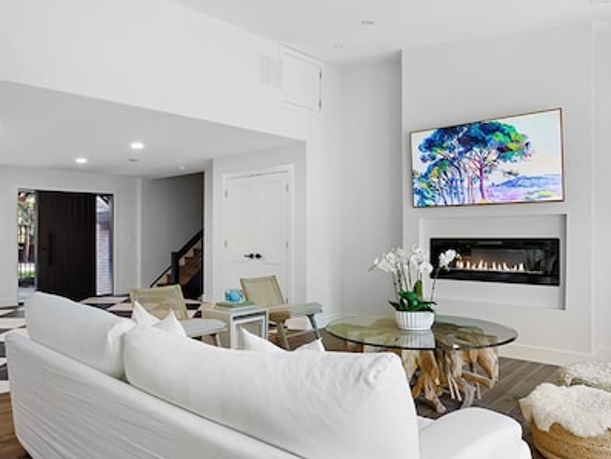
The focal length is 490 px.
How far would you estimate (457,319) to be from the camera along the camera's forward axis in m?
4.01

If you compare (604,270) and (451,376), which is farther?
(604,270)

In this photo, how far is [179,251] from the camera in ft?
31.9

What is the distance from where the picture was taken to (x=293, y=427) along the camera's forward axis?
4.07 ft

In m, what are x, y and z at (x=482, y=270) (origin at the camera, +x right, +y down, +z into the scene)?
(1.83, 0.44, 5.40)

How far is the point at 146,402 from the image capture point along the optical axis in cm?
156

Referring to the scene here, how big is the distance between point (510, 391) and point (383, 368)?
324cm

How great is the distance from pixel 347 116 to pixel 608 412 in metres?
4.60

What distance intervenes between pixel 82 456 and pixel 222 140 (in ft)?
14.2

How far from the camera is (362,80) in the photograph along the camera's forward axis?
636 cm

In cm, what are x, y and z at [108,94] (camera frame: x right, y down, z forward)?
(-160, -109, 386)

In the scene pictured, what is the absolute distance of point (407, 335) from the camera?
11.0 ft

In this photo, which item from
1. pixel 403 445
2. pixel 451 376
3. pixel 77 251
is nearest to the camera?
pixel 403 445

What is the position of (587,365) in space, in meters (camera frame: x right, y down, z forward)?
(1.92, 0.95, 3.60)

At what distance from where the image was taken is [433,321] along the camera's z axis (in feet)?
12.1

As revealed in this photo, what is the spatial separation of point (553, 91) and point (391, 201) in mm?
1964

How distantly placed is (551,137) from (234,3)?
10.4 ft

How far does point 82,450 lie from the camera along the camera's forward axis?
1907 millimetres

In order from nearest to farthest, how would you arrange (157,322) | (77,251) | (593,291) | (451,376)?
(157,322), (451,376), (593,291), (77,251)

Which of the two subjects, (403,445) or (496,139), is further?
(496,139)

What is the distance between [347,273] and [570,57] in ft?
10.7

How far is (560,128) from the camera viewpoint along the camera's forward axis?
4.85 meters

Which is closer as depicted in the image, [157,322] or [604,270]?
[157,322]
